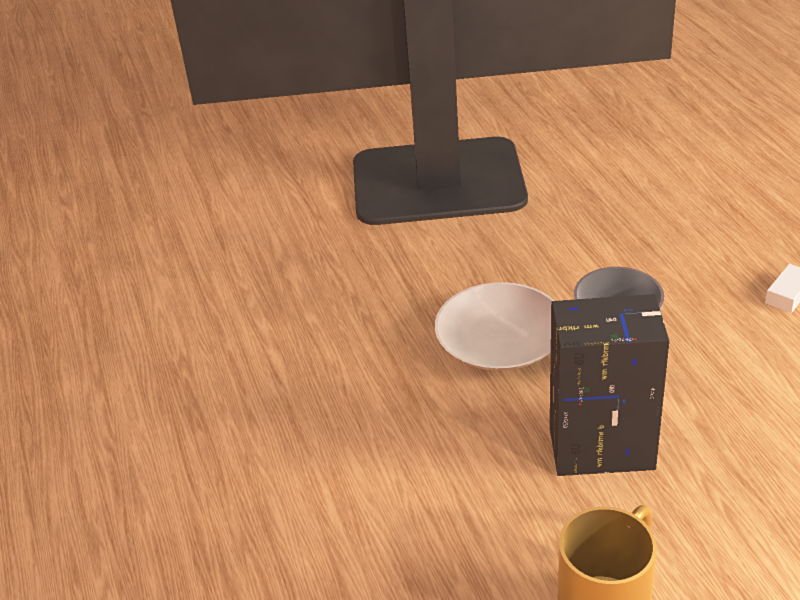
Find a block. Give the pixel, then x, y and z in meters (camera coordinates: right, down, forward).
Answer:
(785, 290), at (0.422, -0.010, 1.240)

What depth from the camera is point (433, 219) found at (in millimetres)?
1425

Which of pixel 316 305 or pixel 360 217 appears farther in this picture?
pixel 360 217

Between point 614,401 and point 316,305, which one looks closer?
point 614,401

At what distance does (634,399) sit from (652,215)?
17.15 inches

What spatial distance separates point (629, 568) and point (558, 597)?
0.227ft

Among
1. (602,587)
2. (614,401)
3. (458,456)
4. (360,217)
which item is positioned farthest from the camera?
(360,217)

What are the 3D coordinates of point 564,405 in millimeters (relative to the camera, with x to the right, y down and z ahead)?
(149, 95, 1025)

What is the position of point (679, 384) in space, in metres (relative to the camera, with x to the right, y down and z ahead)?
(0.289, 0.087, 1.170)

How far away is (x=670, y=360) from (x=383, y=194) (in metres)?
0.450

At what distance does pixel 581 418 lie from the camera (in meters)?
1.036

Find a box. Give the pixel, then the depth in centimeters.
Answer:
(607, 384), 100.9 centimeters

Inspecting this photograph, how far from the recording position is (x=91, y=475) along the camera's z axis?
3.716 ft

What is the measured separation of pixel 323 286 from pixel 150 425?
27.4 cm

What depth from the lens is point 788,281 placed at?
125.2 centimetres

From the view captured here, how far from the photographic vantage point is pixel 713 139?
59.84 inches

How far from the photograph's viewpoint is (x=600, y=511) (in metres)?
0.934

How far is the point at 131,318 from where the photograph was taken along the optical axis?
51.93 inches

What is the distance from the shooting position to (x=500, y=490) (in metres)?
1.078
